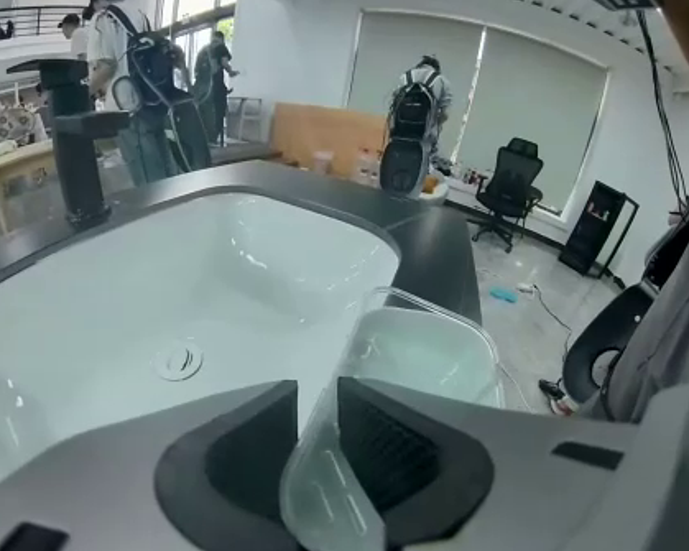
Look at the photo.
Of the point at (497, 236) and the point at (329, 152), which sits deeper in the scene?
The point at (329, 152).
What distance separates the point at (523, 188) from the point at (497, 236)? Round it.
0.6 m.
Nearer to camera: the point at (296, 61), or the point at (495, 323)?
The point at (495, 323).
Check which of the point at (277, 73) and the point at (385, 45) is farther from the camera.
The point at (277, 73).
Find the depth of the point at (523, 188). Round it.
2.4 m.
